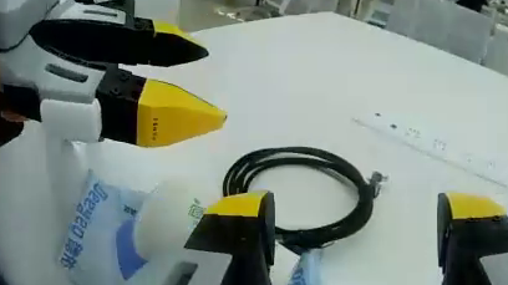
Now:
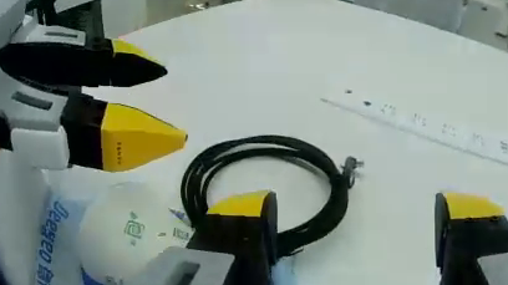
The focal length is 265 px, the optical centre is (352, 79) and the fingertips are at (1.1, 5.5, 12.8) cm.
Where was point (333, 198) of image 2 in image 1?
[360, 205]
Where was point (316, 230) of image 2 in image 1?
[344, 230]
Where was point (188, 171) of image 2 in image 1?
[231, 171]
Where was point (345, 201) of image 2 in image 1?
[370, 208]
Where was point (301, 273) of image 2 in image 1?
[327, 265]
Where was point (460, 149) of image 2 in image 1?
[474, 174]
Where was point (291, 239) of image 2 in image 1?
[324, 235]
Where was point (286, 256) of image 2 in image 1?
[317, 248]
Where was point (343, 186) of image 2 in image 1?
[368, 195]
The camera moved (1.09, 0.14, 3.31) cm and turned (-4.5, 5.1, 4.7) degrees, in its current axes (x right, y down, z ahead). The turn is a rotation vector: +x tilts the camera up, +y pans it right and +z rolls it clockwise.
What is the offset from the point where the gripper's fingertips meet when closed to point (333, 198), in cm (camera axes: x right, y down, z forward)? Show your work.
Same point in image 1: (360, 205)
Lens distortion: too large to triangulate
Estimated depth ≈ 18.3 cm
Right of the camera ≈ -1.5 cm
Down from the camera ≈ 8.9 cm
From the fingertips = (right, down, depth) − fingertips = (-1.5, 8.9, 18.3) − (1.1, 5.5, 12.8) = (-2.6, 3.4, 5.5) cm
Would the fingertips close on that exact spot? no
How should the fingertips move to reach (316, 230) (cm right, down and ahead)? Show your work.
Same point in image 1: (344, 230)
Lens distortion: large, but it mostly cancels out here
Corrected for the turn = (344, 230) rotated by (4.5, -5.1, -4.7) degrees = (332, 205)
Parallax in y = 205 − 230 = -25 px
Pixels from centre = 205 − 79 = 126 px
Depth = (focal length × move down − pixels from centre × move ahead) / parallax = (265 × 0.14 − 126 × 3.31) / (-25) = (37.1 − 417.06) / (-25) = -379.96 / (-25) = 15.2 cm
Right of the camera ≈ -2.3 cm
Down from the camera ≈ 10.0 cm
From the fingertips = (right, down, depth) − fingertips = (-2.3, 10.0, 15.2) − (1.1, 5.5, 12.8) = (-3.4, 4.5, 2.4) cm
Would the fingertips close on that exact spot? no
